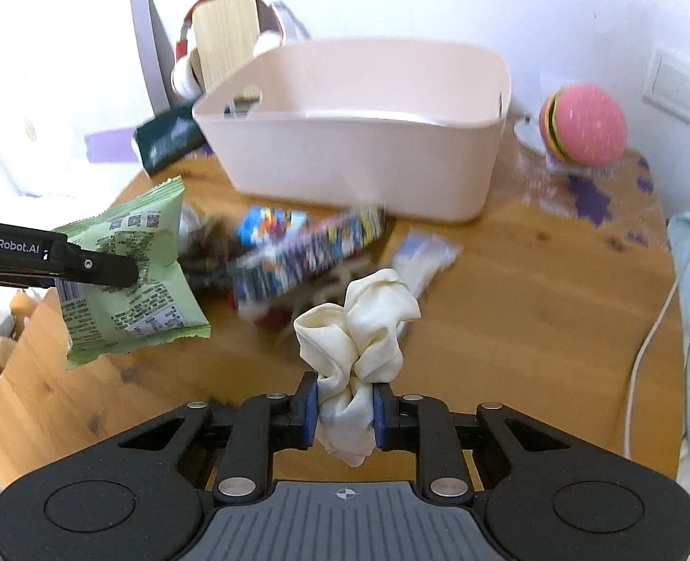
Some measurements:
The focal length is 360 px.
Order the spot at pixel x=507, y=436 and the spot at pixel x=500, y=18 by distance to the camera: which is closest?
=> spot at pixel x=507, y=436
Between the spot at pixel x=371, y=50 and the spot at pixel x=500, y=18, what's the distance, in centimeters?
=> 15.7
the depth at the spot at pixel x=371, y=50, in centimeters?
=> 34.4
What's the spatial distance between the spot at pixel x=468, y=205 and the spot at pixel x=387, y=168, in centimeters?
=> 7.3
Which has more distance from the camera: the spot at pixel x=250, y=229 or the spot at pixel x=468, y=205?
=> spot at pixel x=250, y=229
From this vantage point, how far off is the spot at pixel x=430, y=45, in centimeters?
=> 31.3
From this vantage point, how far off is the spot at pixel x=387, y=168, in centimeters?
=> 26.8
